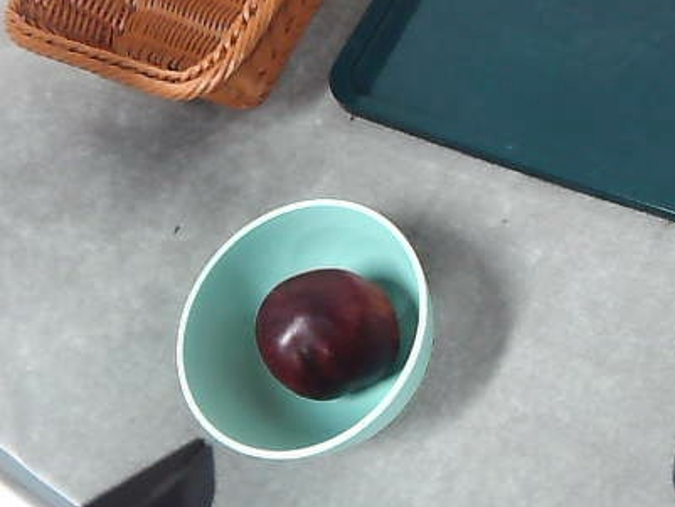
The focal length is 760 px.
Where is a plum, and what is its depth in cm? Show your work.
Location: (327, 332)
Edges: (261, 356), (392, 309)
Span in pixels = sqrt((392 - 261)^2 + (356 - 309)^2) = 139 px
Real span: about 6.2 cm
Depth = focal length * real span / span in pixels = 760 * 6.2 / 139 = 33.9 cm
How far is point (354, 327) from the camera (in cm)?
33.1
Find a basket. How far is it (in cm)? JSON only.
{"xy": [170, 24], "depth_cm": 50.3}
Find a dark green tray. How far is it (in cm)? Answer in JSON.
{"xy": [664, 69], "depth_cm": 38.5}
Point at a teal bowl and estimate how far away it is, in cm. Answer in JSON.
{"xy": [241, 406], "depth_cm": 34.5}
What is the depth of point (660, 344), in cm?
33.7
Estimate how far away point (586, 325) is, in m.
0.351
